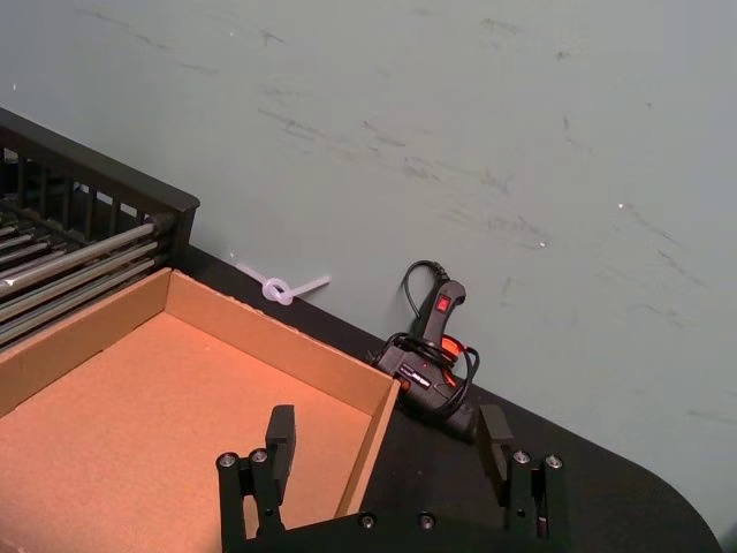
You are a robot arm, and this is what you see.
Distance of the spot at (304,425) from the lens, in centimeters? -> 31.6 cm
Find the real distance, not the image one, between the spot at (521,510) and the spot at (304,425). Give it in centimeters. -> 19.9 cm
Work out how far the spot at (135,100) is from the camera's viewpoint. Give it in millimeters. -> 440 mm
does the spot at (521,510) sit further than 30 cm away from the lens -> No
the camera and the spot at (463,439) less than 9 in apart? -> No
